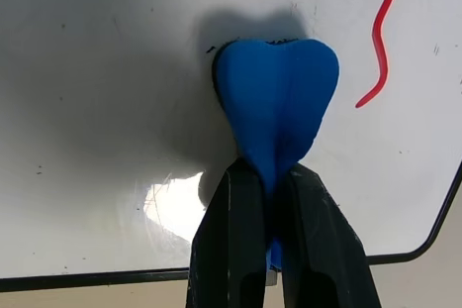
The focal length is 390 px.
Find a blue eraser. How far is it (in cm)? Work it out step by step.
Position in the image: (276, 96)
Edges: (275, 43), (277, 182)
Span in the image = √((277 − 275)² + (182 − 43)²) = 139 px
True span ≈ 3.9 cm
Depth = focal length × true span / span in the image = 390 × 3.9 / 139 = 10.9 cm
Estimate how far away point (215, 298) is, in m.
0.074
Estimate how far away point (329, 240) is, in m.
0.086
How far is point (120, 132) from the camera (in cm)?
11.4
